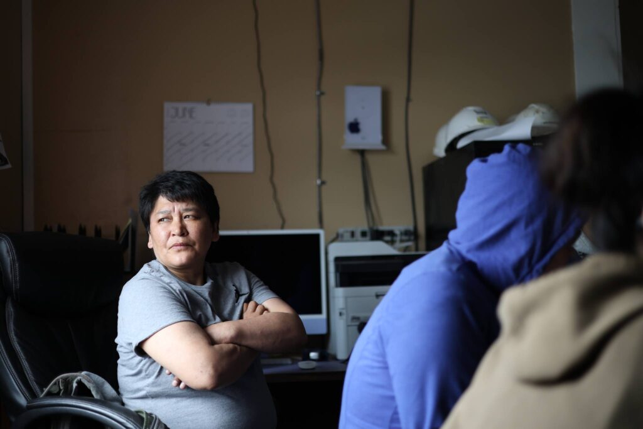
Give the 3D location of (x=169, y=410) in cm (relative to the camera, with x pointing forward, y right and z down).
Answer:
(162, -42, 54)

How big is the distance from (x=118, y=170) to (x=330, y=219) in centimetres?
109

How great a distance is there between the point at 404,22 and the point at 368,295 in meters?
1.51

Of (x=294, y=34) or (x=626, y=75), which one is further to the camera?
(x=294, y=34)

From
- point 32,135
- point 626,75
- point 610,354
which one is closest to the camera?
point 610,354

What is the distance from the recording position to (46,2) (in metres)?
2.95

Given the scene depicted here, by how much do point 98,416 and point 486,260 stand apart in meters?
1.08

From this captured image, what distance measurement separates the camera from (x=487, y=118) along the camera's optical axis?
2.77 meters

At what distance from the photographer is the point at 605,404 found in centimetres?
57

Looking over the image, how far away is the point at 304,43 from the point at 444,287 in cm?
232

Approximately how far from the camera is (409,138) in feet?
10.3

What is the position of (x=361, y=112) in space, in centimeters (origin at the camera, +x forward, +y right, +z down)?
(309, 21, -53)

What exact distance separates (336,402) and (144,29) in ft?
6.88

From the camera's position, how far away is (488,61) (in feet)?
10.6

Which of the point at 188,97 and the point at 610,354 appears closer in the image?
the point at 610,354

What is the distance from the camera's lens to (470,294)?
103 cm

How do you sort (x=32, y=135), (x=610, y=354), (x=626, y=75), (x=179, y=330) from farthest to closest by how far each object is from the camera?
(x=32, y=135)
(x=179, y=330)
(x=626, y=75)
(x=610, y=354)

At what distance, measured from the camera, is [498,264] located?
1066 millimetres

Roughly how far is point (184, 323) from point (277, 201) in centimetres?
154

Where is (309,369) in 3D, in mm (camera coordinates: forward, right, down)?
(2422, -48, 633)

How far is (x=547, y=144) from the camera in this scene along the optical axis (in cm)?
70

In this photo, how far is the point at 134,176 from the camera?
117 inches

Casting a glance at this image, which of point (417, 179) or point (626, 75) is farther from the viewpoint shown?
point (417, 179)
